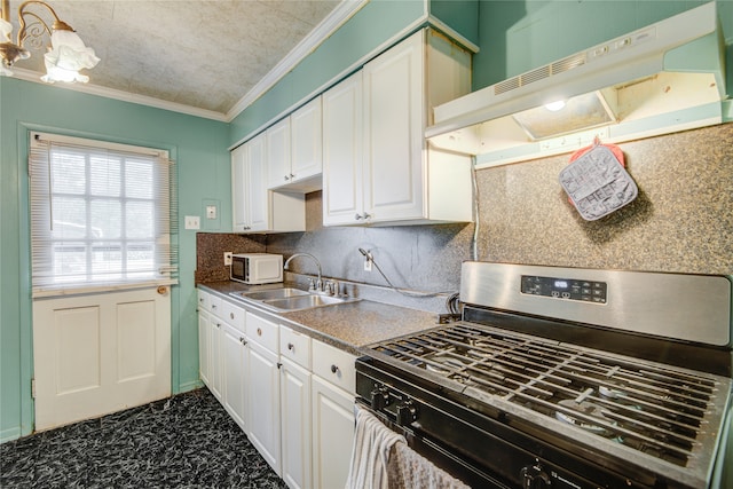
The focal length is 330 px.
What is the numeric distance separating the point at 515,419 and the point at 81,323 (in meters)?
2.94

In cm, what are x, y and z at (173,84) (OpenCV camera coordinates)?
(-143, -119, 246)

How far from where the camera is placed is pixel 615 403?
0.75 m

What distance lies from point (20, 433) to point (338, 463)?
7.96 ft

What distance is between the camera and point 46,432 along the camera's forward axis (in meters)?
2.26

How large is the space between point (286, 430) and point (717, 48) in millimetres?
1990

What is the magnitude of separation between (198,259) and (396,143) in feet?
7.50

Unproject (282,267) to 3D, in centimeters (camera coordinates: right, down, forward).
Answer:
(-73, 20, 290)

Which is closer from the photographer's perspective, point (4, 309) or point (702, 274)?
point (702, 274)

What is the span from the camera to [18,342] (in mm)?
2236

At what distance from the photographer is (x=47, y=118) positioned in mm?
2332

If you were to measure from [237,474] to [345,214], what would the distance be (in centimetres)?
153

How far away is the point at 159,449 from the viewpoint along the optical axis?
2.05m

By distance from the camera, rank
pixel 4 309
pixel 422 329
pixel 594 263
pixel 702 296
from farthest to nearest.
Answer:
1. pixel 4 309
2. pixel 422 329
3. pixel 594 263
4. pixel 702 296

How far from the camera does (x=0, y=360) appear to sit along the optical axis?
2188mm

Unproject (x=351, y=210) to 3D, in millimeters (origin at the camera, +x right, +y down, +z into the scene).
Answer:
(-78, -174, 1685)

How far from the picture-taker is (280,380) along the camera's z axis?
1.65 metres

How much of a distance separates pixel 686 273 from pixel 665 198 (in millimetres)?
239

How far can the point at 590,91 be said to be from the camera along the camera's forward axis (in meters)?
0.84

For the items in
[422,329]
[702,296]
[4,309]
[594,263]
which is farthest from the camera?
[4,309]

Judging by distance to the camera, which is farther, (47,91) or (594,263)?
(47,91)

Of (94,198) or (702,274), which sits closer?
(702,274)

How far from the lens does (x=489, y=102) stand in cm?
104
